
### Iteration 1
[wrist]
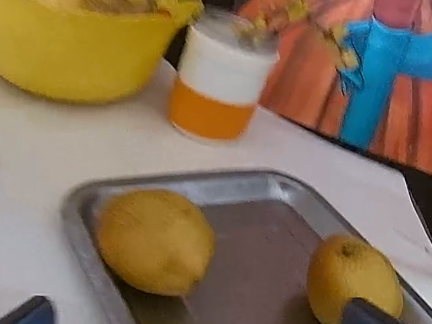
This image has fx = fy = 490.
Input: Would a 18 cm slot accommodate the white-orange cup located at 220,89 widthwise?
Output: Yes
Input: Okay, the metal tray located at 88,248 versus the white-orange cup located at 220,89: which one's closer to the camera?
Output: metal tray

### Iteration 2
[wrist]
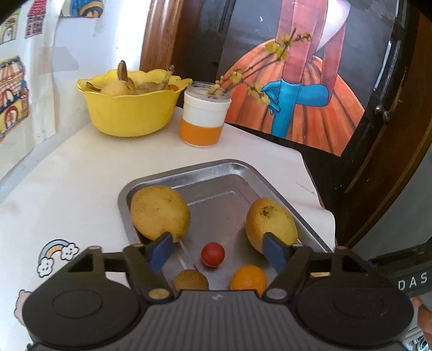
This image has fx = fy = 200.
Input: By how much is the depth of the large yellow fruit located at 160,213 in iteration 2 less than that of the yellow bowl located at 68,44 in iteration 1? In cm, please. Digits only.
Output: 18.4
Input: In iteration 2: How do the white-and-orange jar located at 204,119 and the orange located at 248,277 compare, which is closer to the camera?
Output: orange
